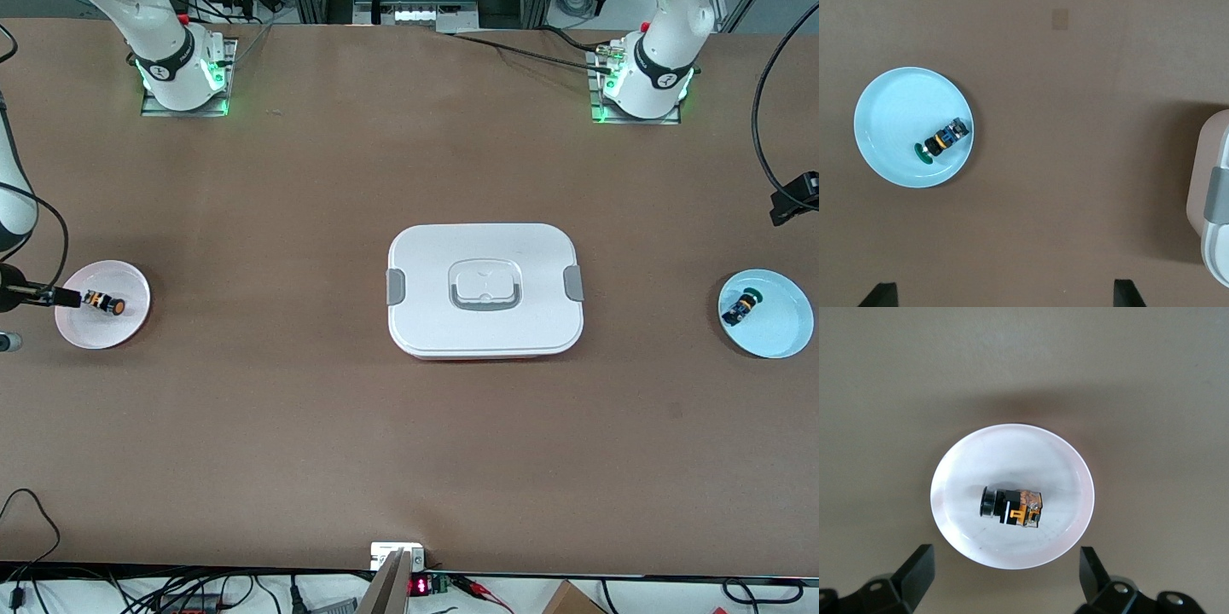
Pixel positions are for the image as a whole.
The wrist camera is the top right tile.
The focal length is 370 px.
The plate located at x=893, y=117 is approximately 187 mm in width.
In camera coordinates, the table located at x=1005, y=296 has a depth of 613 mm.
